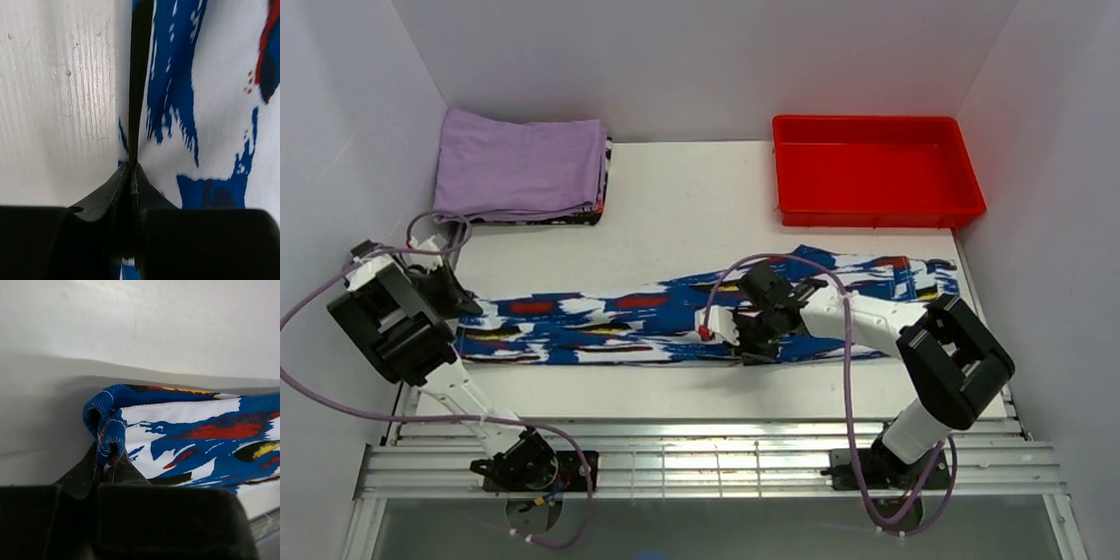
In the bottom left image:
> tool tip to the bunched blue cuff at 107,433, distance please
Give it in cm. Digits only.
3.7
